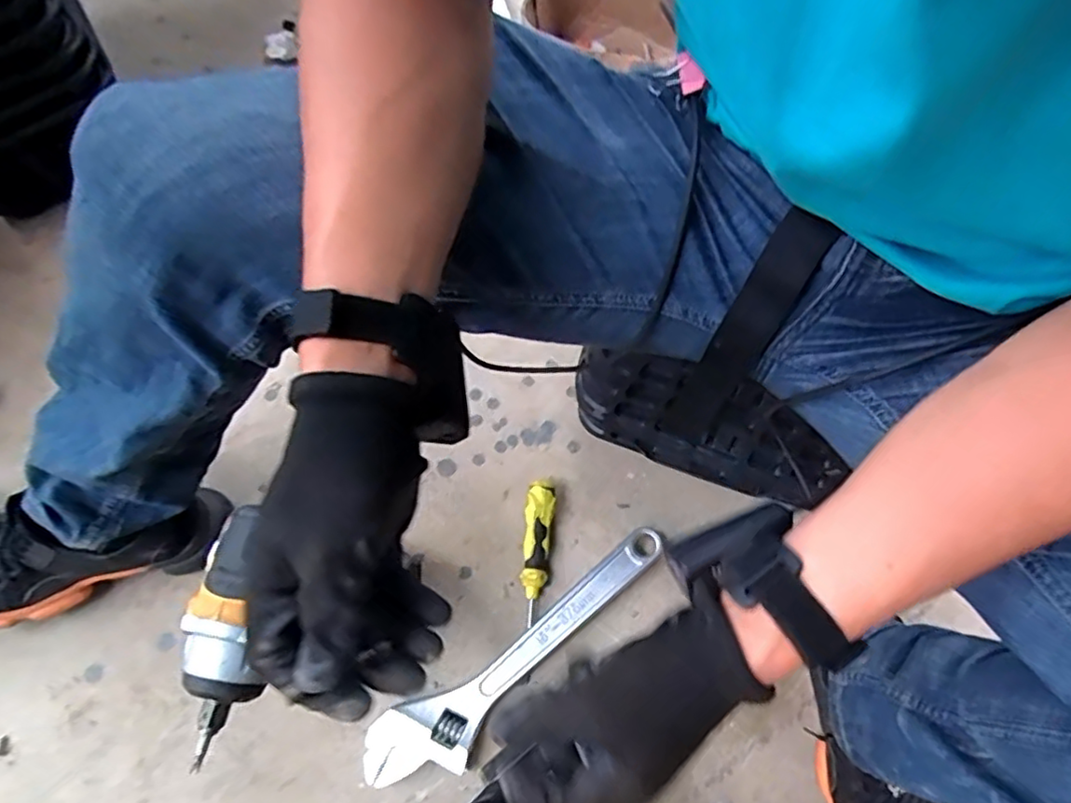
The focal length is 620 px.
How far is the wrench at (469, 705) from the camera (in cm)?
62.2
